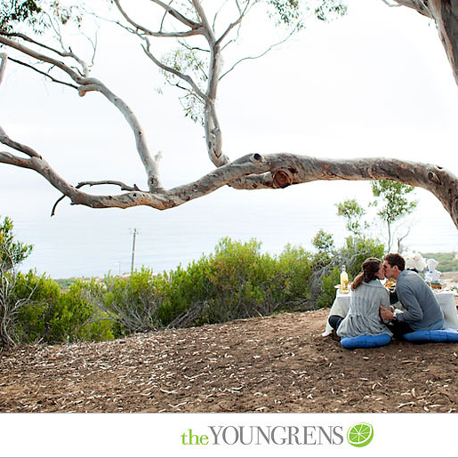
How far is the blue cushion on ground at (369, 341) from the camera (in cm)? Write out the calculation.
Edge pixels: (340, 343), (391, 339)
Physical size: about 33.3 cm
Size in pixels = sqrt((391 - 340)^2 + (343 - 339)^2) = 51 px
Focal length: about 540 px
Depth = focal length * physical size / size in pixels = 540 * 33.3 / 51 = 352.6 cm
